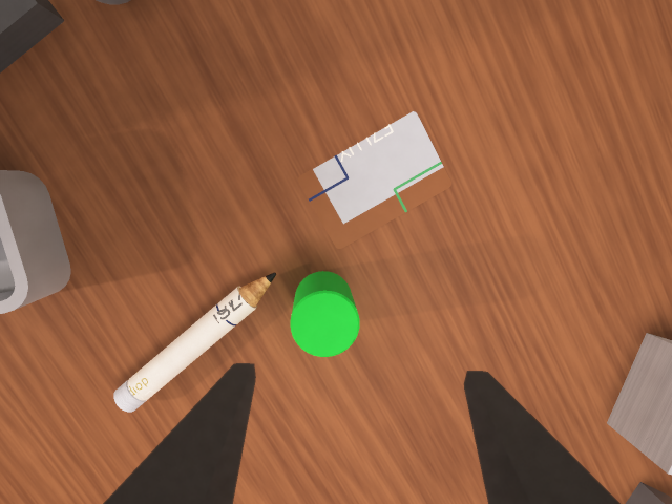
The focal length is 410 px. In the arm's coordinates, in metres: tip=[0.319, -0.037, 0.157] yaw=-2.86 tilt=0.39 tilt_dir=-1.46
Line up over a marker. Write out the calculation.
Marker: pixel (191, 344)
Spot straight below the gripper: (333, 259)
Offset right in the image ~ -0.089 m
Offset up in the image ~ -0.051 m
Image right, in the arm's axes = (cos(yaw), sin(yaw)) = (cos(-2.86), sin(-2.86)) = (-0.961, -0.278)
Image up, in the arm's axes = (-sin(yaw), cos(yaw)) = (0.278, -0.961)
Move = offset right * image right + offset up * image up = -0.089 * (-0.961, -0.278) + (-0.051) * (0.278, -0.961) = (0.071, 0.074) m
Target = tip + move = (0.319, -0.037) + (0.071, 0.074) = (0.390, 0.037) m
Distance to move = sqrt(0.071**2 + 0.074**2) = 0.103 m
Lined up before moving (within 0.02 m)? 0.103 >= 0.02, so no
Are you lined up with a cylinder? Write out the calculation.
Cylinder: pixel (324, 315)
Spot straight below the gripper: (333, 259)
Offset right in the image ~ -0.006 m
Offset up in the image ~ -0.021 m
Image right, in the arm's axes = (cos(yaw), sin(yaw)) = (cos(-2.86), sin(-2.86)) = (-0.961, -0.278)
Image up, in the arm's axes = (-sin(yaw), cos(yaw)) = (0.278, -0.961)
Move = offset right * image right + offset up * image up = -0.006 * (-0.961, -0.278) + (-0.021) * (0.278, -0.961) = (0.000, 0.022) m
Target = tip + move = (0.319, -0.037) + (0.000, 0.022) = (0.319, -0.015) m
Distance to move = sqrt(0.000**2 + 0.022**2) = 0.022 m
Lined up (within 0.02 m)? 0.022 >= 0.02, so no
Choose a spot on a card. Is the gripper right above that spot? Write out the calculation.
Card: pixel (375, 181)
Spot straight below the gripper: (333, 259)
Offset right in the image ~ 0.025 m
Offset up in the image ~ 0.052 m
Image right, in the arm's axes = (cos(yaw), sin(yaw)) = (cos(-2.86), sin(-2.86)) = (-0.961, -0.278)
Image up, in the arm's axes = (-sin(yaw), cos(yaw)) = (0.278, -0.961)
Move = offset right * image right + offset up * image up = 0.025 * (-0.961, -0.278) + 0.052 * (0.278, -0.961) = (-0.010, -0.057) m
Target = tip + move = (0.319, -0.037) + (-0.010, -0.057) = (0.309, -0.094) m
Distance to move = sqrt((-0.010)**2 + (-0.057)**2) = 0.058 m
Lined up (within 0.02 m)? 0.058 >= 0.02, so no
